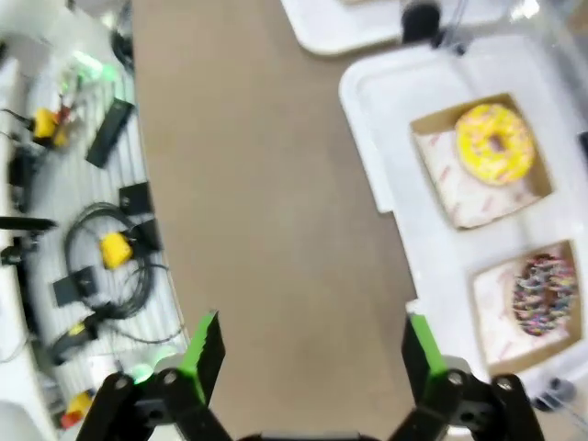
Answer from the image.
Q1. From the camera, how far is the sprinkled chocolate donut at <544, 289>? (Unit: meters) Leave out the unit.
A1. 0.28

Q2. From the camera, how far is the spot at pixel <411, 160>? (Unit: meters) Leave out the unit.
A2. 0.35

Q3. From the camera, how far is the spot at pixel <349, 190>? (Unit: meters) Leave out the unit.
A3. 0.37

